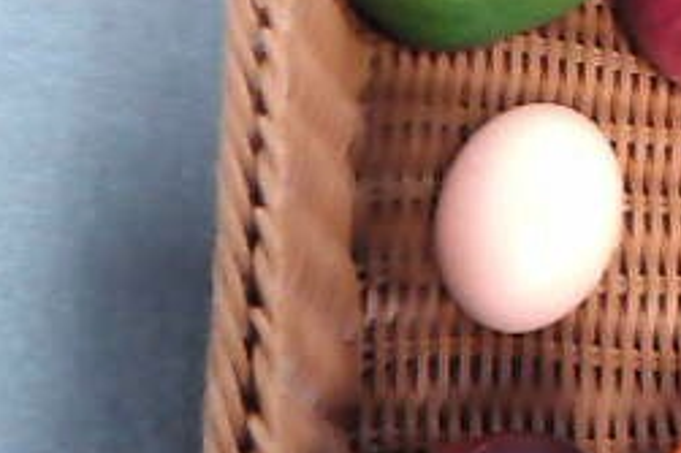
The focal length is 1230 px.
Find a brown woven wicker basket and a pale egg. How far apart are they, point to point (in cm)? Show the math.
Brown woven wicker basket: pixel (278, 278), depth ≈ 24.4 cm
Pale egg: pixel (524, 215), depth ≈ 28.2 cm
Difference across the image ≈ 5.2 cm
Depth difference = 28.2 - 24.4 = 3.8 cm
Straight-line distance = sqrt(difference across the image^2 + depth difference^2) = sqrt(5.2^2 + 3.8^2) = 6.4 cm
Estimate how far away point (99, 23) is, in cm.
33.0
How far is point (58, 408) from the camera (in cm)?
28.8
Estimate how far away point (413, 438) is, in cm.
29.4
